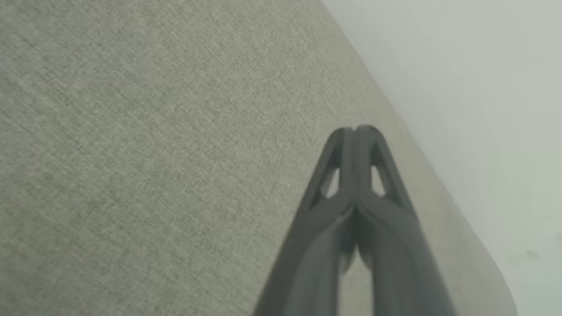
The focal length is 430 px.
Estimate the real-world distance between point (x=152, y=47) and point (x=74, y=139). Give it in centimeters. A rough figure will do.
6cm
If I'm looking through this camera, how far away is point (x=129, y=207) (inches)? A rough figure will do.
That's 8in.
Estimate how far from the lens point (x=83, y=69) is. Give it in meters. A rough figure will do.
Maybe 0.19m.
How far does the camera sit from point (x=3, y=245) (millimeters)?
About 160mm from the camera.
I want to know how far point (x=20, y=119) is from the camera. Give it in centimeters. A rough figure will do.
Looks like 17cm.
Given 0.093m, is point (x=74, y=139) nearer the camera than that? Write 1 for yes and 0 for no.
0
